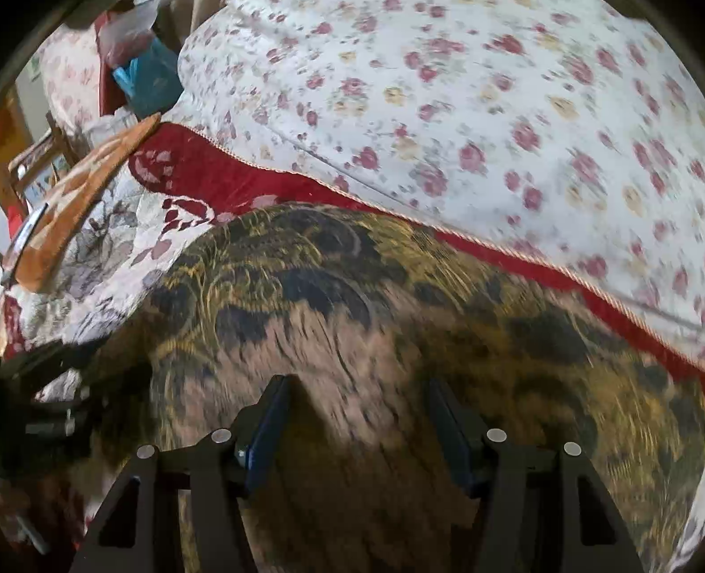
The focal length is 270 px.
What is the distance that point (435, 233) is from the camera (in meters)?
0.260

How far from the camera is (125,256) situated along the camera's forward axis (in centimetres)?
28.0

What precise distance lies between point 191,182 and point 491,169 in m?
0.397

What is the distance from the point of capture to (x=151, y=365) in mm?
122

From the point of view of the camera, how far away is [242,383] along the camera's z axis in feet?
0.384

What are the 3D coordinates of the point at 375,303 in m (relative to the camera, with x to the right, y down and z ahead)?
(0.012, 0.009, 0.145)

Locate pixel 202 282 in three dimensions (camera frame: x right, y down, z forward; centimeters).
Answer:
(-9.8, -0.5, 16.0)

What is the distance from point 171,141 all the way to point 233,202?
0.209 m

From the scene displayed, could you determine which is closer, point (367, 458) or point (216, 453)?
point (216, 453)

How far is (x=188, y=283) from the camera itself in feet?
0.517

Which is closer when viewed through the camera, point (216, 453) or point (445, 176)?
point (216, 453)

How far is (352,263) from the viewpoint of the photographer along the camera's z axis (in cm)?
16.7

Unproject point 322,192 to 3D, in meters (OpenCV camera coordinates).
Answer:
(-0.035, -0.112, 0.310)

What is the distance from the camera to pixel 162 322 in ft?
0.451

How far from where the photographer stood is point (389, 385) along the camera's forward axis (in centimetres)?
11.5

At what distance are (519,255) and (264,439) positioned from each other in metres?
0.255

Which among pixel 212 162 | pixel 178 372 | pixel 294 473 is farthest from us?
pixel 212 162

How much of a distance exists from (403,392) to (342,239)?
0.357 ft

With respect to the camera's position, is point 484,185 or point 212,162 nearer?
point 484,185

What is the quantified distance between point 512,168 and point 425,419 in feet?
0.736

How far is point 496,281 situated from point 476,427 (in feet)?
0.406

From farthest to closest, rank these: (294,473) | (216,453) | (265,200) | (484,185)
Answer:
(265,200), (484,185), (294,473), (216,453)

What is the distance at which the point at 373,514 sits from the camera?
0.078m
